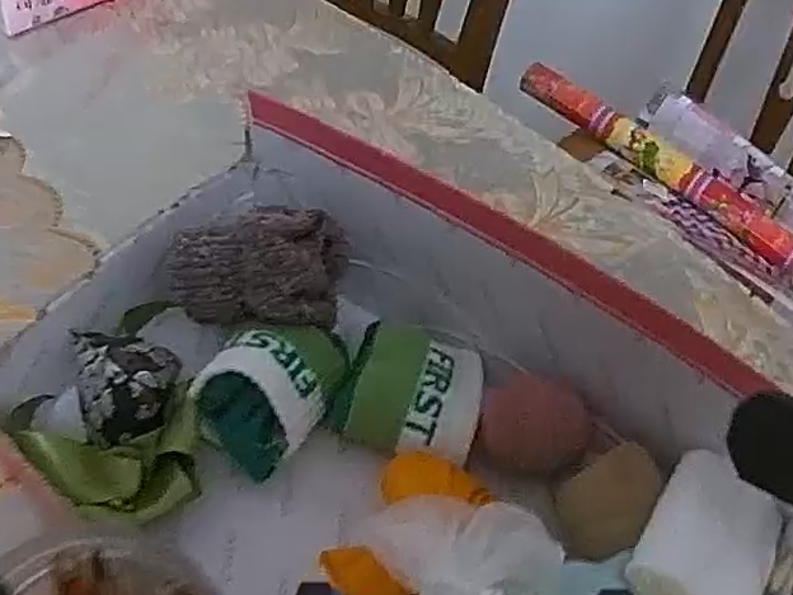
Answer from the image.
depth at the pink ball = 29.3 cm.
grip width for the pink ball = 4.3 cm.
